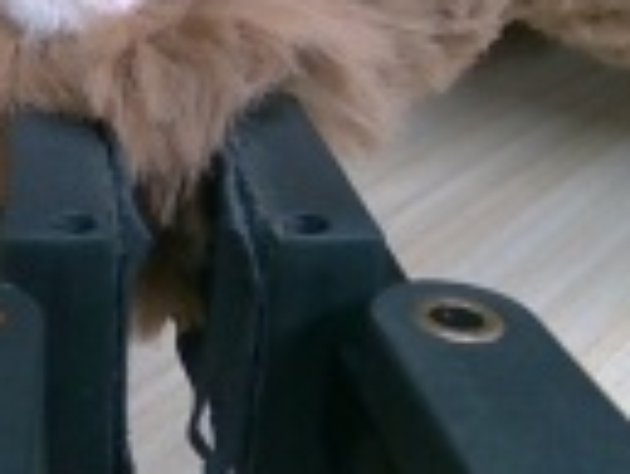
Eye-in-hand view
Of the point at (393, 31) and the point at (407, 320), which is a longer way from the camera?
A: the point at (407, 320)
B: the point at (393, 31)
B
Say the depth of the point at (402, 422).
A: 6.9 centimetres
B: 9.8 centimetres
A
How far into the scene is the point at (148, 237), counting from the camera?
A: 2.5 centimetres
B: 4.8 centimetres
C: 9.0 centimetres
C
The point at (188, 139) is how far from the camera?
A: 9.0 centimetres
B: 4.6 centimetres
A
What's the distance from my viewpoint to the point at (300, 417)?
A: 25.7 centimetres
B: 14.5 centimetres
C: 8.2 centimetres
C
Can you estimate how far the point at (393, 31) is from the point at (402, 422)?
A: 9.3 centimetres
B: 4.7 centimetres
B
